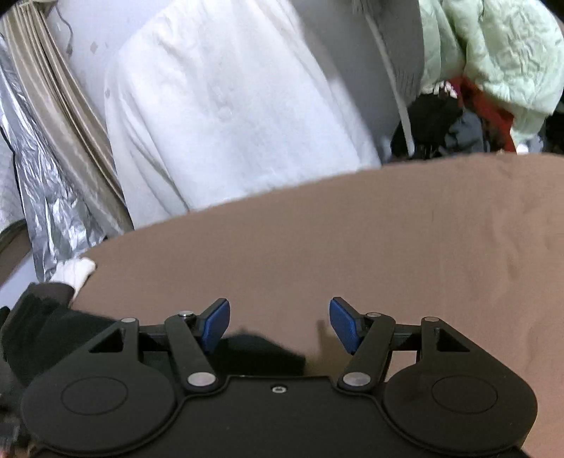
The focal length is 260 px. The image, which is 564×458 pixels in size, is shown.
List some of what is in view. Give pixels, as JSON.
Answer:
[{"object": "crinkled silver cover", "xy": [46, 183]}]

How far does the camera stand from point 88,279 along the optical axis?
1.830 feet

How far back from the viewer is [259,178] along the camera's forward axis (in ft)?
2.318

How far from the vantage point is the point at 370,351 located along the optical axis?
0.068 m

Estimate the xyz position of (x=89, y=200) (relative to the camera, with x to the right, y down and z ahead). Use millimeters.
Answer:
(-985, -220, 1101)

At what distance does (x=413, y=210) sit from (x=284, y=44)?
59.0 cm

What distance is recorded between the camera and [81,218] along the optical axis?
112.2 cm

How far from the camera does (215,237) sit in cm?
43.6

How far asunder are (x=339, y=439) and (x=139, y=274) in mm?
502

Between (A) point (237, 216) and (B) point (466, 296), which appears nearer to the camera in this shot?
(B) point (466, 296)

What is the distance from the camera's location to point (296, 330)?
230 millimetres

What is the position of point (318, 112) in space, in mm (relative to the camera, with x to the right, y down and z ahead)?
(116, -353, 639)

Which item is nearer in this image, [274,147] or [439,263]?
[439,263]

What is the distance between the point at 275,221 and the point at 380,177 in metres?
0.182

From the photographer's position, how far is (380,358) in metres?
0.063

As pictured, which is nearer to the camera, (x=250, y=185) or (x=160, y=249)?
(x=160, y=249)

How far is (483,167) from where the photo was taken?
29.2cm

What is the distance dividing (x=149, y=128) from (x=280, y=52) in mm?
448
